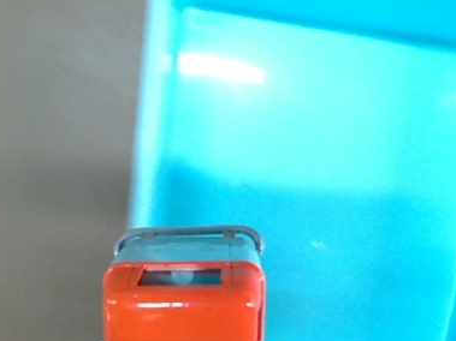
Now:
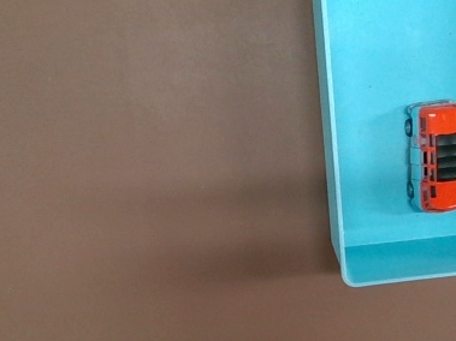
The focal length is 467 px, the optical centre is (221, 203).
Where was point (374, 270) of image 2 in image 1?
out of view
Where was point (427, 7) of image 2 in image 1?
[361, 83]
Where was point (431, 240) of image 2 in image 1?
out of view
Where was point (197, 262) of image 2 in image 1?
out of view
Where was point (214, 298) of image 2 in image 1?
out of view
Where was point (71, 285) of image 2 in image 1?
out of view
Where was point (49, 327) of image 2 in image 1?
out of view
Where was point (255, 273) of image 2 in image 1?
out of view
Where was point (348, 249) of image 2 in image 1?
out of view
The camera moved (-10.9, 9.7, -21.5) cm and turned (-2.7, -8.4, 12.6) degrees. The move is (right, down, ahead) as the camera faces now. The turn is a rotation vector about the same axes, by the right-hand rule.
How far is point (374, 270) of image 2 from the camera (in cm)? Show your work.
Match in image 1: out of view, so can't triangulate
Depth by eye ≈ 49.5 cm
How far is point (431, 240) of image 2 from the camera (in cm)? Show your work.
Match in image 1: out of view, so can't triangulate
Depth by eye ≈ 55.8 cm
